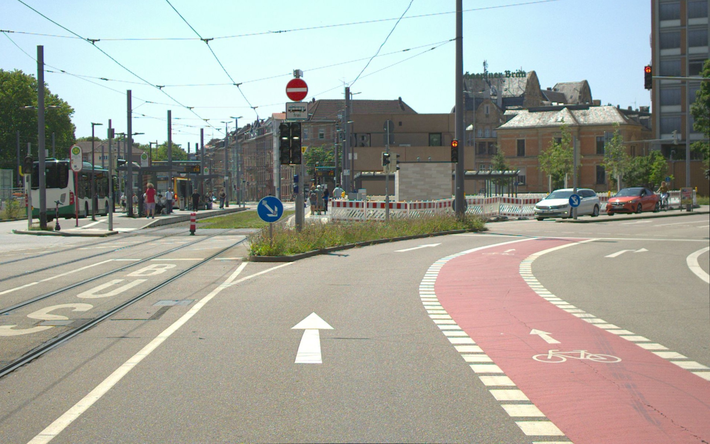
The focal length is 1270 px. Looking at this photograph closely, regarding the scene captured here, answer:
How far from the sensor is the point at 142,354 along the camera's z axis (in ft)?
40.5

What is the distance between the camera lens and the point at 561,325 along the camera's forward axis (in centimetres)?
1537

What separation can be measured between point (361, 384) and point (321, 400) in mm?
825

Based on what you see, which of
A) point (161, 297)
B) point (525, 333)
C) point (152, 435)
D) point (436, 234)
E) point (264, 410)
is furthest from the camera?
point (436, 234)

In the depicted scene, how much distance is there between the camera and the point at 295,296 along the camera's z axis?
19.4 meters

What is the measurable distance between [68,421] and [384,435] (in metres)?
2.23

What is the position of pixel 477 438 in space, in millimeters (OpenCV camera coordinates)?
(829, 1451, 8392)

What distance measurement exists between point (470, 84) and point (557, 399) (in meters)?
36.3

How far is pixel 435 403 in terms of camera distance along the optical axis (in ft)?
31.6

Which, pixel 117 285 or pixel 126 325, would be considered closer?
pixel 126 325

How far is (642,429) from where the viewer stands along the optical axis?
28.2 ft

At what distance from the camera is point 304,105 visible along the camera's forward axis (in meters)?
32.6

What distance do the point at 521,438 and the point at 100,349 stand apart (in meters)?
5.89

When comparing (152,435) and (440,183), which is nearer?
(152,435)

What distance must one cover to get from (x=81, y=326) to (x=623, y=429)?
8.26 metres

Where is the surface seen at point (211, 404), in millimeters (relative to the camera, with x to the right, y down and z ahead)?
(-1063, 1401, 9537)

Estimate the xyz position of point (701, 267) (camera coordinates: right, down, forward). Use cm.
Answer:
(764, 109, 2774)

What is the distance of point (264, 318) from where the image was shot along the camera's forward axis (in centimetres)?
1610

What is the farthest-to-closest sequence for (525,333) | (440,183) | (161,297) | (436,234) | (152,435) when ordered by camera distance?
(440,183)
(436,234)
(161,297)
(525,333)
(152,435)

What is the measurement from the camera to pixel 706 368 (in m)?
11.6

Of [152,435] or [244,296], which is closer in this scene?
[152,435]

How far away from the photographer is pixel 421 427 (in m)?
8.69

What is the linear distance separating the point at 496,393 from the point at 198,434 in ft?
9.20
